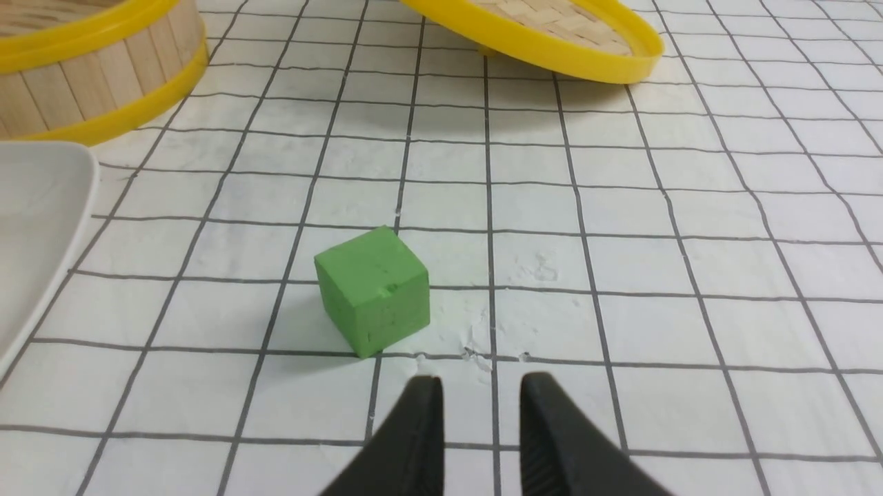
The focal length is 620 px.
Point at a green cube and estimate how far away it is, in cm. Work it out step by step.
Pixel: (372, 273)
Edges: (349, 240), (402, 338)
Span in pixels = √((402 - 349)² + (338 - 240)²) = 111 px
Actual span ≈ 4.7 cm
Depth = focal length · actual span / span in pixels = 620 · 4.7 / 111 = 26.3 cm
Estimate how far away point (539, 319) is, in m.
0.279
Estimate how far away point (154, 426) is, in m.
0.237
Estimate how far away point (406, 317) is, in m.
0.261
